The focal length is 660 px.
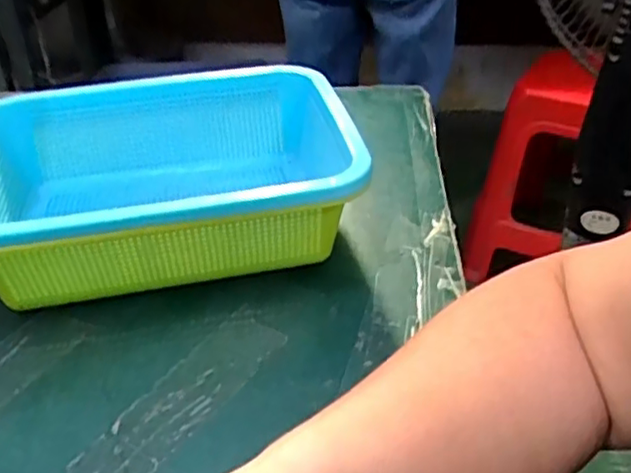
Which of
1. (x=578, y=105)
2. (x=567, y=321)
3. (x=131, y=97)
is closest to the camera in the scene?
(x=567, y=321)

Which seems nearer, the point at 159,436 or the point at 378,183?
the point at 159,436

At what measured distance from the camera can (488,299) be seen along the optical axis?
0.325m

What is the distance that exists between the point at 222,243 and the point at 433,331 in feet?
0.501

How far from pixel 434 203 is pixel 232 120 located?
0.176 metres

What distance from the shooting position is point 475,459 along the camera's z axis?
0.852 ft

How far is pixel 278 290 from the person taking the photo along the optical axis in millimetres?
442

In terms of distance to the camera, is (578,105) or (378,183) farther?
(578,105)

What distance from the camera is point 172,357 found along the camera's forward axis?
0.396m

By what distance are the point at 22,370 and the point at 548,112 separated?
124.9 cm

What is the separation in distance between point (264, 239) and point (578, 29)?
20.99 inches

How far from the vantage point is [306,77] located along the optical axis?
1.647 ft

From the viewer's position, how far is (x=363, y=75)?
1.603m

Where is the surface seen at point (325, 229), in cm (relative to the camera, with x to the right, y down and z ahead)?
(0.6, -0.5, 42.6)

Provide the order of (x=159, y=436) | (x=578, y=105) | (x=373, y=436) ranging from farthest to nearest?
1. (x=578, y=105)
2. (x=159, y=436)
3. (x=373, y=436)

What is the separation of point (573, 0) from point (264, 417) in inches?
21.54

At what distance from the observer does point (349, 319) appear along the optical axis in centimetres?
41.8

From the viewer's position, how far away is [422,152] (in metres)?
0.577

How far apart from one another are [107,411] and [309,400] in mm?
113

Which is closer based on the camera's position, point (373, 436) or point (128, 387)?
point (373, 436)

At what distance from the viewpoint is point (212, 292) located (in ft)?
1.431

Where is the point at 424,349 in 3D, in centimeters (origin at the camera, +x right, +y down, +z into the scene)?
(4.9, 5.1, 30.0)

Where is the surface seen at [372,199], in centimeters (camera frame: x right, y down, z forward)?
(4.6, -3.0, 53.1)
